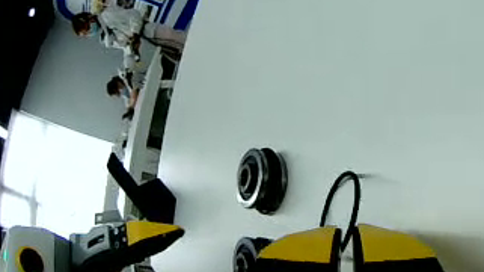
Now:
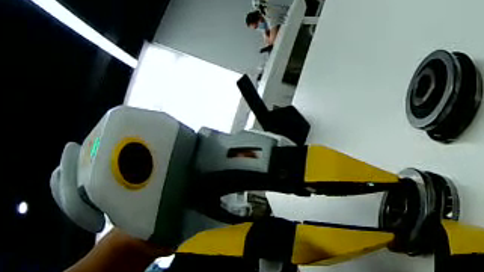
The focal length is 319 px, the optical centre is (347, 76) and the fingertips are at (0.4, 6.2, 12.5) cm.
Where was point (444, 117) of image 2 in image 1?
[260, 199]
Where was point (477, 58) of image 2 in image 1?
[281, 150]
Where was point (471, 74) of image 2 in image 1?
[276, 165]
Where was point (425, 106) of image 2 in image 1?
[248, 191]
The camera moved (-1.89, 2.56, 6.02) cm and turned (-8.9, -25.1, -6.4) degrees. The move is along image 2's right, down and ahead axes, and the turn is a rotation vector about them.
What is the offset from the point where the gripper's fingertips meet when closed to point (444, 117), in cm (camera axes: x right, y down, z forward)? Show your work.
In image 1: (260, 199)
Lens distortion: too large to triangulate
Depth by eye ~ 13.8 cm
Right of the camera ~ 4.4 cm
Down from the camera ~ 1.8 cm
From the fingertips = (right, down, depth) - fingertips = (4.4, 1.8, 13.8) - (0.4, 6.2, 12.5) = (4.0, -4.4, 1.3) cm
Between the fingers? no
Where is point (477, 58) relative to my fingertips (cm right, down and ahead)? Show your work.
In image 1: (281, 150)
Lens distortion: too large to triangulate
Depth by eye ~ 15.4 cm
Right of the camera ~ 6.7 cm
Down from the camera ~ -1.0 cm
From the fingertips = (right, down, depth) - fingertips = (6.7, -1.0, 15.4) - (0.4, 6.2, 12.5) = (6.3, -7.2, 2.9) cm
Between the fingers? no
